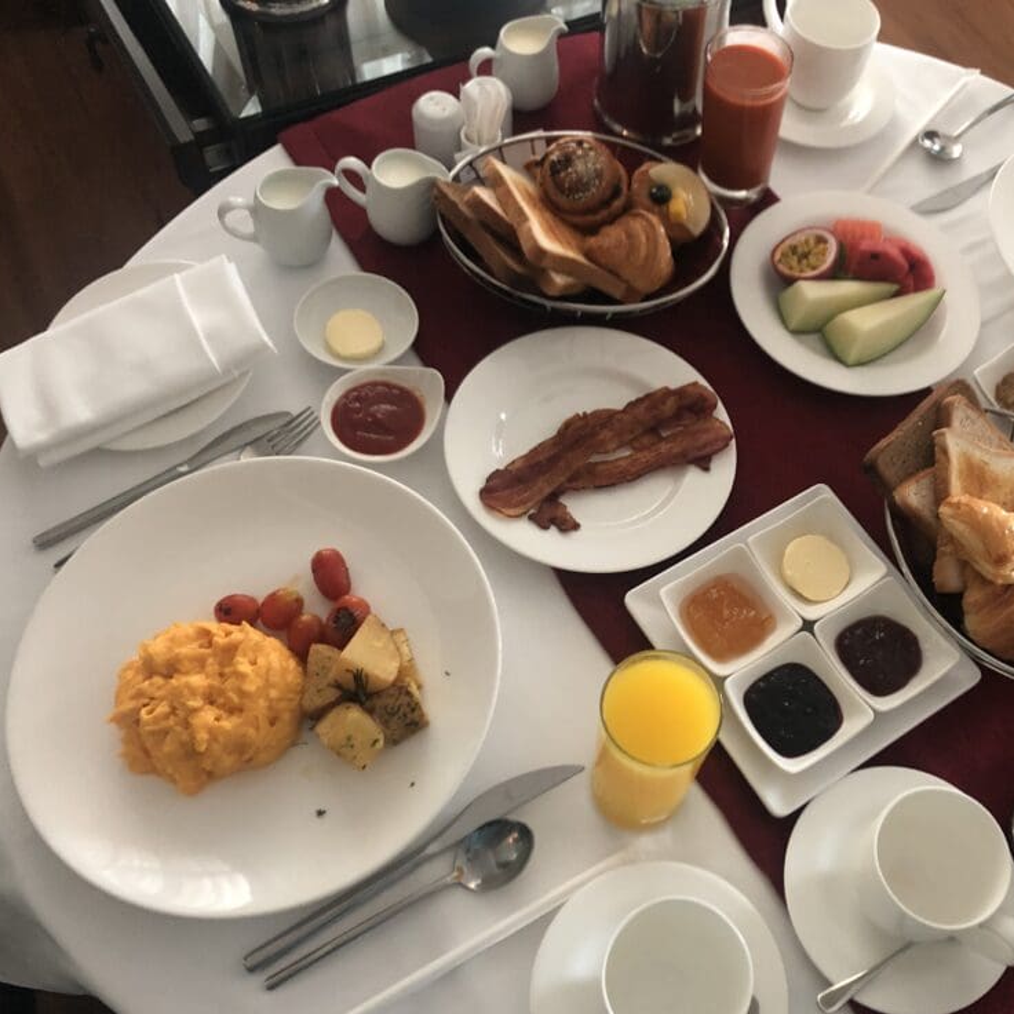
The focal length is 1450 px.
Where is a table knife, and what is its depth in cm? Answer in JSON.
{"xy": [419, 856], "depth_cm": 85.1}
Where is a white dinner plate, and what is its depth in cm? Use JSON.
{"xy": [307, 783], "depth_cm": 85.8}
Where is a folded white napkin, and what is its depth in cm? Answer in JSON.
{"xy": [128, 361], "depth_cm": 96.5}
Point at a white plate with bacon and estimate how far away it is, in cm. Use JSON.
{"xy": [591, 452], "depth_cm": 100.9}
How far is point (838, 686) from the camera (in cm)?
92.4
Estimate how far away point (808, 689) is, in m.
0.921
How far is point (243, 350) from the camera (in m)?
0.985
